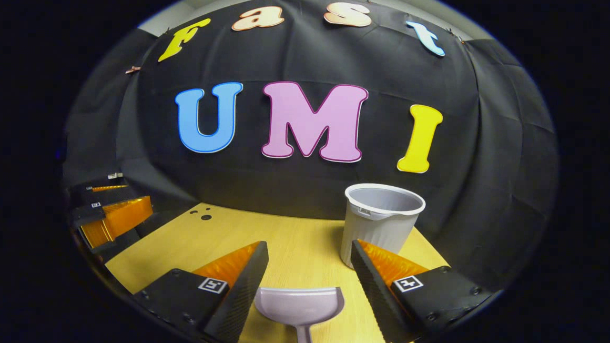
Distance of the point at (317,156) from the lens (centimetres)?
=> Roughly 45.8 centimetres
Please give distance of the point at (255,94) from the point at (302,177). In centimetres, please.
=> Roughly 29.7 centimetres
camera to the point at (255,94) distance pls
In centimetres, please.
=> Roughly 39.5 centimetres
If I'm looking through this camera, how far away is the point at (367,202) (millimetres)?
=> Roughly 410 millimetres
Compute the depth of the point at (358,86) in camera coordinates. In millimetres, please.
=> Roughly 360 millimetres
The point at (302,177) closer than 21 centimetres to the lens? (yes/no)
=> No
